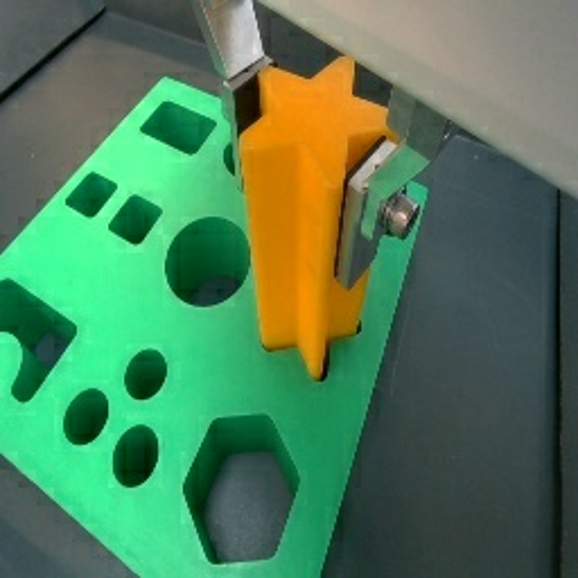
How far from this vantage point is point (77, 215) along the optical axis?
0.747 feet

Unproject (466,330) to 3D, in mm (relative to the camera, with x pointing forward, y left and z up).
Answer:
(251, -132, -23)

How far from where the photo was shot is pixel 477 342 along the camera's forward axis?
9.73 inches

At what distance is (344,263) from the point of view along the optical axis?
0.124m

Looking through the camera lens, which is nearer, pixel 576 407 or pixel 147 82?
pixel 576 407

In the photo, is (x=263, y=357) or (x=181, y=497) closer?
(x=181, y=497)

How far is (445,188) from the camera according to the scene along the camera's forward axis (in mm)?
314

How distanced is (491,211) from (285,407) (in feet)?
0.787

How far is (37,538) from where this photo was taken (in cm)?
19.1

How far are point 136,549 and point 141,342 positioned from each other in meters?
0.075

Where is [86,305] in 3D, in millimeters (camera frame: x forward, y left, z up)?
(198, 110, -7)

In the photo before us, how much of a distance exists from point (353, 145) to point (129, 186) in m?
0.180

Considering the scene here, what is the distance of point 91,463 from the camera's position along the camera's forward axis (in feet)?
0.526

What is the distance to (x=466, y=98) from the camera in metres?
0.065

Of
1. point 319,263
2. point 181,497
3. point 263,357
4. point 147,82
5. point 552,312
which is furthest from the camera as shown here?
point 147,82

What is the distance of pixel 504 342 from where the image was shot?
24.7cm

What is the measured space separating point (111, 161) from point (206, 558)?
0.676 ft

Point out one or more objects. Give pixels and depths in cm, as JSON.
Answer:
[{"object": "green block", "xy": [120, 339], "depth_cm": 18.9}]
